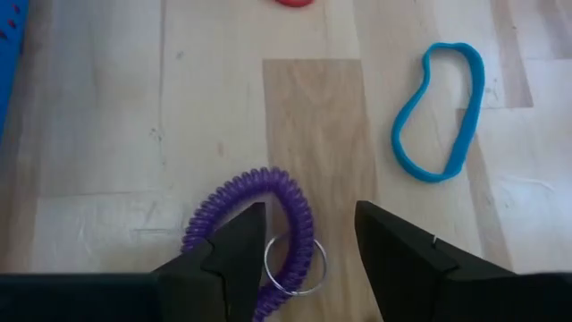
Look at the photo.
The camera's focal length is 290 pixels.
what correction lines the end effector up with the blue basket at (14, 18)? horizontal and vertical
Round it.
11 centimeters to the left, then 7 centimeters up
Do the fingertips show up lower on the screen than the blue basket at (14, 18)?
yes
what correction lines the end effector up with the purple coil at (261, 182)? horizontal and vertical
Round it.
2 centimeters to the left, then 1 centimeter up
